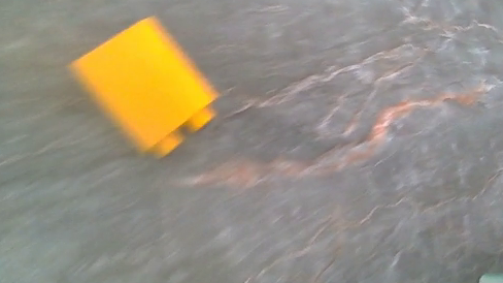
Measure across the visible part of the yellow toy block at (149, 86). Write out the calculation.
Actual size ≈ 3.9 cm
Edge pixels: (109, 39), (182, 125)
Size in pixels = √((182 − 109)² + (125 − 39)²) = 113 px
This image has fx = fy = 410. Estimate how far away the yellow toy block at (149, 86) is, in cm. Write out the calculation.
Depth = focal length × actual size / size in pixels = 410 × 3.9 / 113 = 14.2 cm
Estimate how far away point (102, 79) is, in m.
0.138
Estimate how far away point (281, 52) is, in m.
0.184
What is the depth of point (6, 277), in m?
0.133
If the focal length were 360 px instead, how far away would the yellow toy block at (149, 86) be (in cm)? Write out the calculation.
Depth = focal length × actual size / size in pixels = 360 × 3.9 / 113 = 12.4 cm
